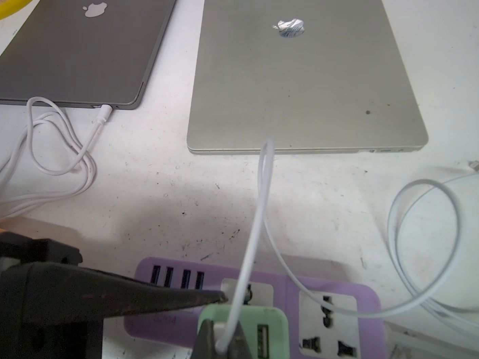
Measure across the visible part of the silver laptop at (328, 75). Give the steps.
True size ≈ 21.2 cm
Edge pixels: (195, 76), (406, 75)
Apparent size = √((406 - 195)² + (76 - 75)²) = 211 px
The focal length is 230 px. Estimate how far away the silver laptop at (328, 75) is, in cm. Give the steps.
Depth = focal length · true size / apparent size = 230 · 21.2 / 211 = 23.1 cm
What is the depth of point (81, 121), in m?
0.26
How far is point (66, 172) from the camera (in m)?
0.23
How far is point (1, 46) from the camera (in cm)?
33.2
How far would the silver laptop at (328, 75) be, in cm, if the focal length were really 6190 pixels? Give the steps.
Depth = focal length · true size / apparent size = 6190 · 21.2 / 211 = 621.9 cm
